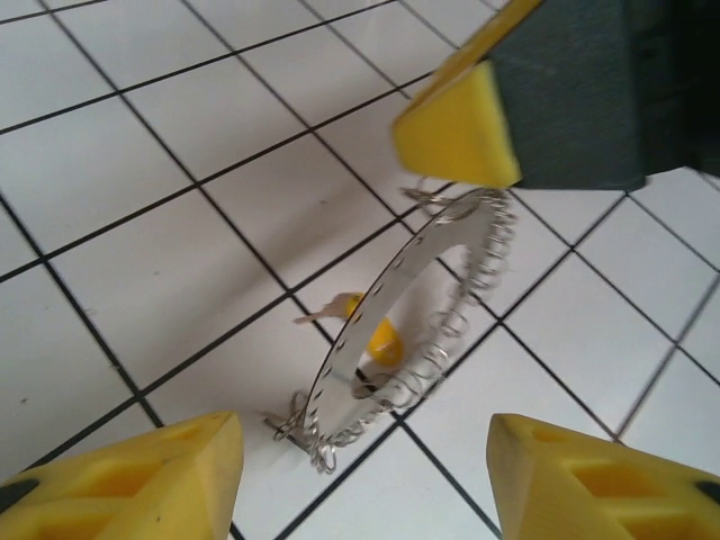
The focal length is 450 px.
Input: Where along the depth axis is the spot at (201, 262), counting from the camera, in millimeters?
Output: Approximately 273 mm.
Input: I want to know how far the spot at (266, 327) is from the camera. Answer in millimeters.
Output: Approximately 262 mm.
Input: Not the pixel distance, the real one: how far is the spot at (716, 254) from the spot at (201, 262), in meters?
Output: Approximately 0.419 m.
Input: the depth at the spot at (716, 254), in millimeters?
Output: Approximately 380 mm.
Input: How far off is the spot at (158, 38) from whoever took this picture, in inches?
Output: Approximately 14.0 in.
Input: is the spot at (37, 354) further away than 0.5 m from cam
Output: No.
